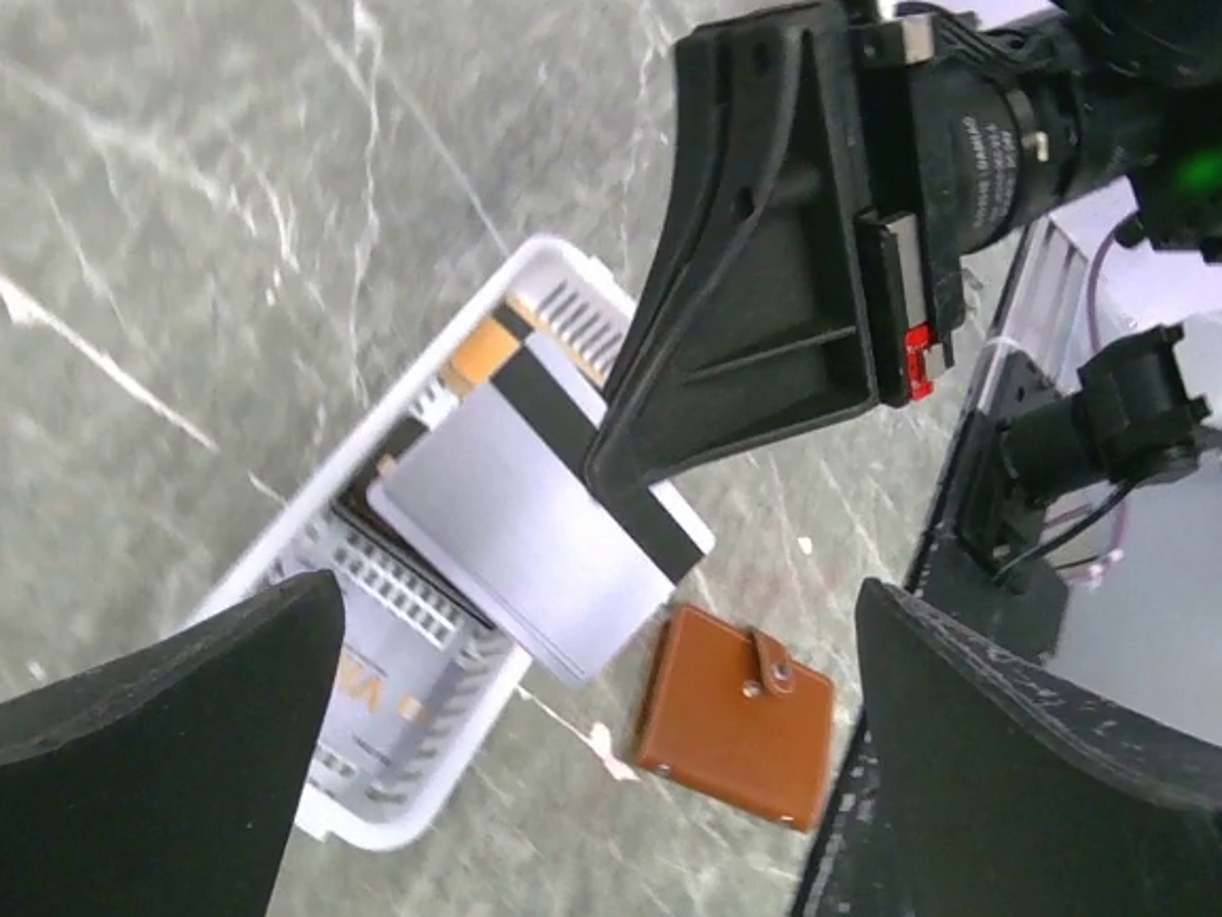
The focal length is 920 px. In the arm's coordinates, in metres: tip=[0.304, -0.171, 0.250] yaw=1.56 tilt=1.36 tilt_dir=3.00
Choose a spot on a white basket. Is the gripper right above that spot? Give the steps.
White basket: pixel (375, 814)
Spot straight below the gripper: (286, 768)
Offset right in the picture ≈ 0.028 m
Offset up in the picture ≈ -0.017 m
Picture right, in the arm's axes = (cos(yaw), sin(yaw)) = (cos(1.56), sin(1.56)) = (0.011, 1.000)
Picture up, in the arm's axes = (-sin(yaw), cos(yaw)) = (-1.000, 0.011)
Move = offset right × picture right + offset up × picture up = 0.028 × (0.011, 1.000) + (-0.017) × (-1.000, 0.011) = (0.017, 0.028) m
New position = tip + move = (0.304, -0.171) + (0.017, 0.028) = (0.321, -0.143) m
Length of the move = √(0.017² + 0.028²) = 0.033 m
Lined up (within 0.02 m)? 0.033 ≥ 0.02, so no
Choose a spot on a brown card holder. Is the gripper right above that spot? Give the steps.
Brown card holder: pixel (738, 712)
Spot straight below the gripper: (286, 768)
Offset right in the picture ≈ 0.203 m
Offset up in the picture ≈ 0.041 m
Picture right, in the arm's axes = (cos(yaw), sin(yaw)) = (cos(1.56), sin(1.56)) = (0.011, 1.000)
Picture up, in the arm's axes = (-sin(yaw), cos(yaw)) = (-1.000, 0.011)
Move = offset right × picture right + offset up × picture up = 0.203 × (0.011, 1.000) + 0.041 × (-1.000, 0.011) = (-0.039, 0.203) m
New position = tip + move = (0.304, -0.171) + (-0.039, 0.203) = (0.265, 0.032) m
Length of the move = √((-0.039)² + 0.203²) = 0.207 m
Lined up (within 0.02 m)? 0.207 ≥ 0.02, so no
